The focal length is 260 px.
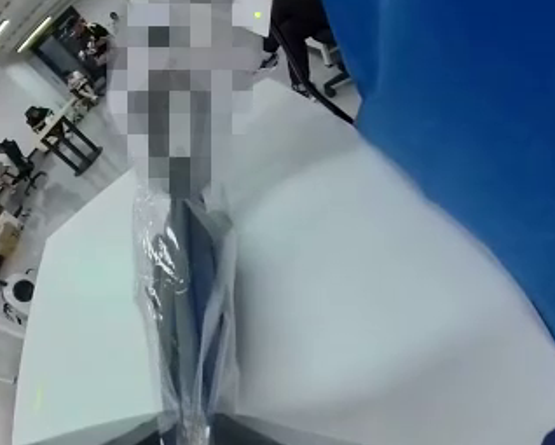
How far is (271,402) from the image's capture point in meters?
0.173

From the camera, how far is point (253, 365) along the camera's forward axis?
195 millimetres

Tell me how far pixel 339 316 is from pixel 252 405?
0.324 feet

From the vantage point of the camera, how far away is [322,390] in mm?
172

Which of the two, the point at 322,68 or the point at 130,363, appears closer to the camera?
the point at 130,363

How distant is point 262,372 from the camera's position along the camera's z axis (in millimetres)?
190

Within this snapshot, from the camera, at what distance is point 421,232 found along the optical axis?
236mm

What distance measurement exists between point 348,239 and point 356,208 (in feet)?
0.123

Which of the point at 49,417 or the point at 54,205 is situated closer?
the point at 49,417

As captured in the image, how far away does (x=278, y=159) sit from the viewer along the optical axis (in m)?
0.354

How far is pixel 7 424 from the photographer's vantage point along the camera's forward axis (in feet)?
3.055

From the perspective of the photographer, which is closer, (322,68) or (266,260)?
(266,260)

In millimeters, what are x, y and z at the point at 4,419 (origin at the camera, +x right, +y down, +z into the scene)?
(-2165, 1567, 963)

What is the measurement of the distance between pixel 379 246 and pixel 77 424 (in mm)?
374

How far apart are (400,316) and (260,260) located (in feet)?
0.438

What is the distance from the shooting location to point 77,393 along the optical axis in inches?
8.16

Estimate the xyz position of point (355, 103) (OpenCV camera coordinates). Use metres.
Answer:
(0.456, -0.673, 1.553)

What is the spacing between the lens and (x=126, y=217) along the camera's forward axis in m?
0.404

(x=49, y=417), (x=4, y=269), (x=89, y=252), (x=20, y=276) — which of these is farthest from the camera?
(x=4, y=269)

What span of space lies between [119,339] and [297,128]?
368 millimetres

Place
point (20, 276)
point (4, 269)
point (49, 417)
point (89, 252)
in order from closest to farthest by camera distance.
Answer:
point (49, 417), point (89, 252), point (20, 276), point (4, 269)

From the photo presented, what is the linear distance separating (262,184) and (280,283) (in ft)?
0.462

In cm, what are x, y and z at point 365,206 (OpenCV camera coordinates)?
(8.5, -1.6, 27.0)
